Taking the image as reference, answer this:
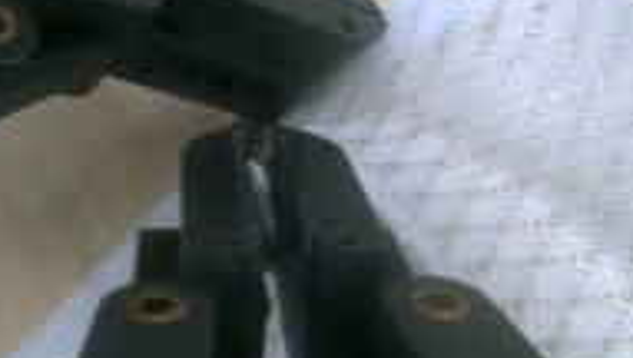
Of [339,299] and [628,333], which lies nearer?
[339,299]

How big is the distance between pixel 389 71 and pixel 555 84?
1.01 inches

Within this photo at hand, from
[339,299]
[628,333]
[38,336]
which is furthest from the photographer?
[38,336]

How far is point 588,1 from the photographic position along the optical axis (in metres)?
0.120

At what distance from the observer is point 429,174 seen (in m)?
0.123

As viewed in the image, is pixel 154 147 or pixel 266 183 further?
pixel 154 147

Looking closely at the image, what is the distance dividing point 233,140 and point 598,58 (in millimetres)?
57

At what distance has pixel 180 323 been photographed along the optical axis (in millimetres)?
77

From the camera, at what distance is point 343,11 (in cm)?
11.2

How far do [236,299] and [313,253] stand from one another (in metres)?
0.011

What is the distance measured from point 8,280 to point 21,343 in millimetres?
14

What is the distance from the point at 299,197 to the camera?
97 mm

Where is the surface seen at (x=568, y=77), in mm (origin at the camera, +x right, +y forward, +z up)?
(38, 119, 16)

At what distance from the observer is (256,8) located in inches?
3.95

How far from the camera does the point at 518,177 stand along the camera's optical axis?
11.9cm

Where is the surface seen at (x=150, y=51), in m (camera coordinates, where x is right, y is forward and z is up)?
(-0.023, 0.099, 0.018)

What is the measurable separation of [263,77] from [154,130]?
0.041m

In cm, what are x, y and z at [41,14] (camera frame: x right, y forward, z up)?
(-2.7, 6.8, 1.6)

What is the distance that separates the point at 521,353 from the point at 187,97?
0.059m

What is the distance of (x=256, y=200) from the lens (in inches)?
4.43

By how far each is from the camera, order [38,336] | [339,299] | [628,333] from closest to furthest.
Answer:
[339,299], [628,333], [38,336]

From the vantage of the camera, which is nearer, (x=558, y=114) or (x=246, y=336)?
(x=246, y=336)

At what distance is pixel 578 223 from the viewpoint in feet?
0.379
